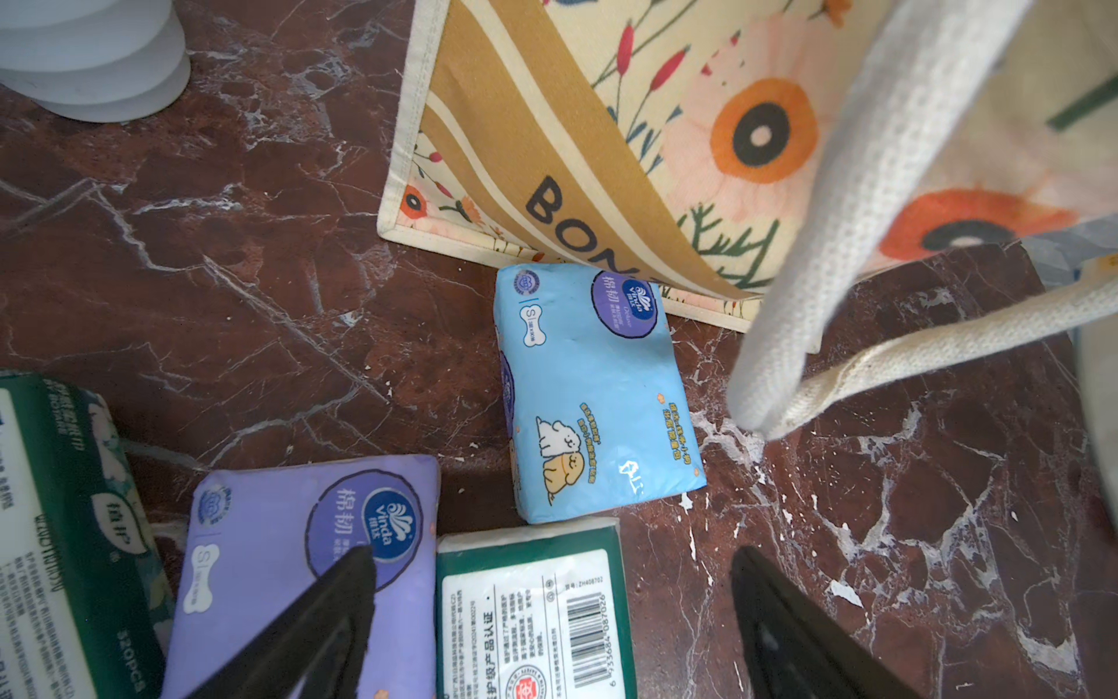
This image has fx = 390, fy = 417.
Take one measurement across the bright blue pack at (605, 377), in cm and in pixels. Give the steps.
Physical size ≈ 10.2 cm
Edge pixels: (504, 400), (675, 362)
Size in the image = sqrt((675 - 504)^2 + (400 - 362)^2) = 175 px
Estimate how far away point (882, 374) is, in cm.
16.7
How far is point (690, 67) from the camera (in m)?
0.11
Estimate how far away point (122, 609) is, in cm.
15.6
